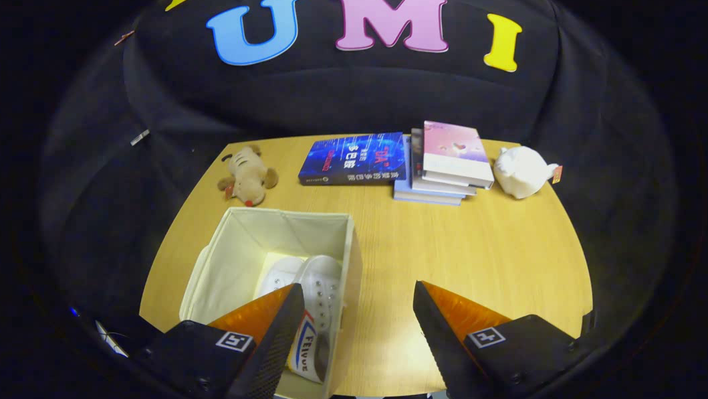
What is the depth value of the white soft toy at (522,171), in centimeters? It's 42.6 centimeters away.
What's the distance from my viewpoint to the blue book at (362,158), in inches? Looks like 21.0 inches.
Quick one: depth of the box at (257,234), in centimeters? 35.2 centimeters or so.
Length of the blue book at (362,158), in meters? 0.262 meters.
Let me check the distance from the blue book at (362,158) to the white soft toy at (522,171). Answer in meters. About 0.409 meters apart.
